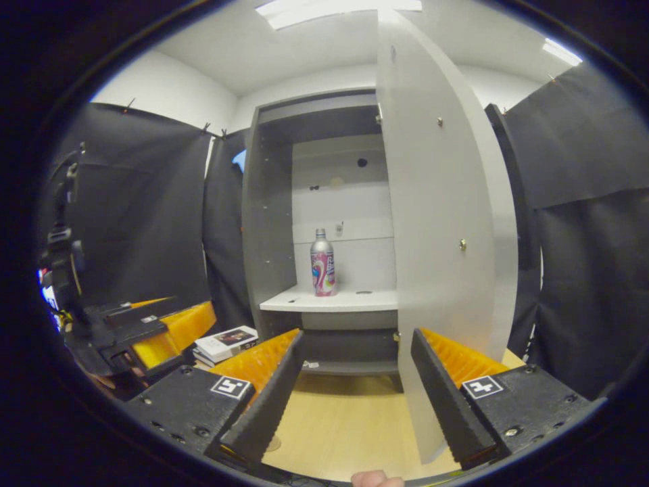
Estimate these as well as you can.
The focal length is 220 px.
### What's the camera depth reading for the spot at (251, 96)?
a) 302.8 centimetres
b) 140.9 centimetres
b)

### So how far away from us is the spot at (340, 287) in this picture?
a) 137.3 centimetres
b) 296.3 centimetres
c) 63.7 centimetres
d) 29.5 centimetres
c)

### Which one's further back, the spot at (440, 233) or the spot at (228, 111)?
a) the spot at (440, 233)
b) the spot at (228, 111)
b)

### How far is the spot at (228, 111) to the spot at (340, 287)?
a) 623.5 centimetres
b) 1180.9 centimetres
c) 173.8 centimetres
d) 329.2 centimetres
c)

### Which is farther out, the spot at (531, 199) or the spot at (377, 354)?
a) the spot at (377, 354)
b) the spot at (531, 199)
b)

### Quick check: how far is the spot at (377, 354) from the spot at (251, 96)?
a) 308.6 centimetres
b) 216.8 centimetres
c) 625.3 centimetres
d) 439.3 centimetres
b)

### Depth to the spot at (330, 362), please.
a) 49.1 centimetres
b) 14.3 centimetres
c) 26.5 centimetres
d) 91.2 centimetres
a)

### If you stretched a string from the spot at (531, 199) straight to the spot at (440, 233), how long would it be?
a) 173.0 centimetres
b) 107.9 centimetres
c) 277.3 centimetres
b)

